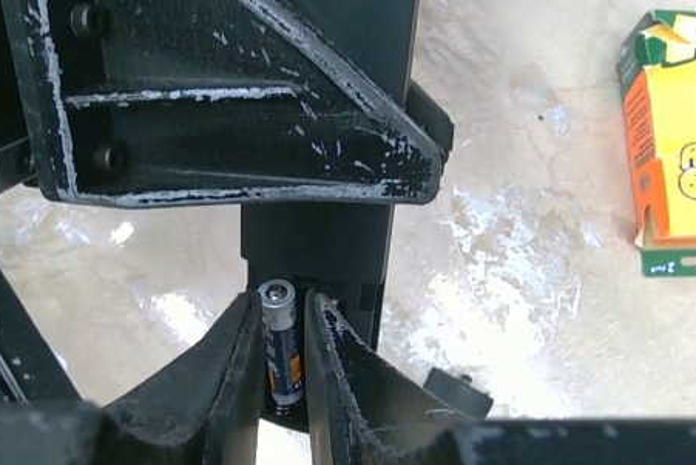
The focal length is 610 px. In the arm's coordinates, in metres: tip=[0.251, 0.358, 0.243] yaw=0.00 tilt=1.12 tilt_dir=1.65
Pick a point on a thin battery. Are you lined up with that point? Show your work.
Thin battery: at (277, 292)
Where the gripper would land if lowered vertically: (281, 304)
Error right in the image ≈ -0.001 m
Error up in the image ≈ 0.003 m
Image right, in the arm's axes = (cos(yaw), sin(yaw)) = (cos(0.00), sin(0.00)) = (1.000, 0.000)
Image up, in the arm's axes = (-sin(yaw), cos(yaw)) = (0.000, 1.000)
Move = error right × image right + error up × image up = -0.001 × (1.000, 0.000) + 0.003 × (0.000, 1.000) = (-0.001, 0.003) m
Target = tip + move = (0.251, 0.358) + (-0.001, 0.003) = (0.250, 0.361) m
Distance to move = √((-0.001)² + 0.003²) = 0.003 m
Lined up (within 0.02 m)? 0.003 < 0.02, so yes
